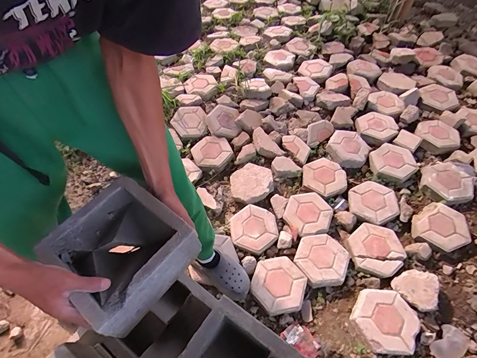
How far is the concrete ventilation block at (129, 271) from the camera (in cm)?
48.6
